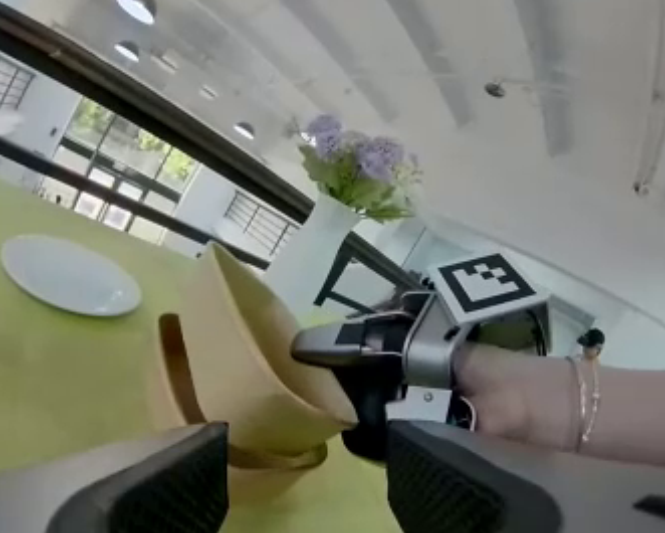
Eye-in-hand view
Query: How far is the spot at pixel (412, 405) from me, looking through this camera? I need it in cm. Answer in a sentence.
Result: The estimated depth of the spot at pixel (412, 405) from the camera is 16.9 centimeters.
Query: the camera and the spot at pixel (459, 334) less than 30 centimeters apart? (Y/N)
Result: Y
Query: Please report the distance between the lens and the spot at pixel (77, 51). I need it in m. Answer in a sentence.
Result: Looking through the camera, the spot at pixel (77, 51) is about 0.387 meters away.
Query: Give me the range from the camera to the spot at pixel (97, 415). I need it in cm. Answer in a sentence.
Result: In this image, the depth of the spot at pixel (97, 415) is roughly 15.3 centimeters.
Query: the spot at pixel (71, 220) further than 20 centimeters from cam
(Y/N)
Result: Y
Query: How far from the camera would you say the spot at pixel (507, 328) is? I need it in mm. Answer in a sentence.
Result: The z-distance from the camera to the spot at pixel (507, 328) is 181 millimeters.
